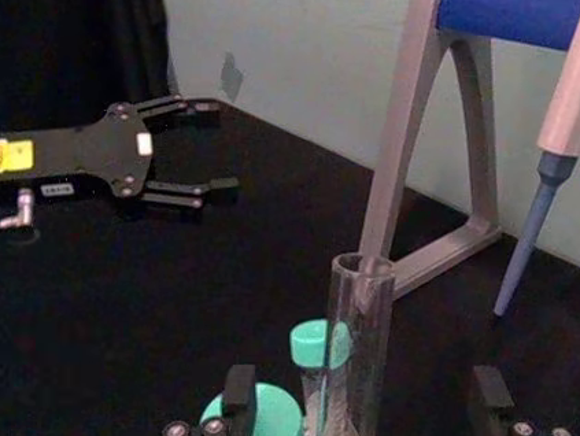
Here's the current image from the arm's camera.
* **the spot at (280, 196) camera range:** 22.8 in
* **the spot at (3, 215) camera range:** 14.0 in
* **the spot at (336, 165) camera range:** 25.2 in
* **the spot at (505, 365) camera range:** 13.7 in
* **the spot at (576, 150) camera range:** 9.5 in
* **the spot at (307, 255) camera range:** 18.9 in
* **the spot at (505, 189) distance to camera:** 18.8 in
